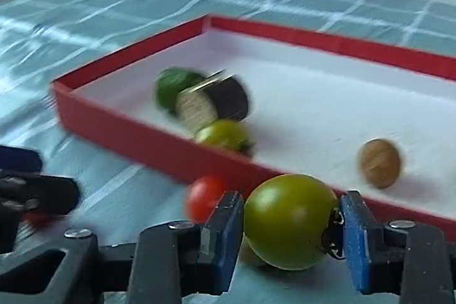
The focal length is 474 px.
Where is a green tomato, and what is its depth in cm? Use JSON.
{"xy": [290, 220], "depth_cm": 13.3}
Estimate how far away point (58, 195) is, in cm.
19.7
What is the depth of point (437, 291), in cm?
6.8
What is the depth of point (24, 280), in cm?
7.1
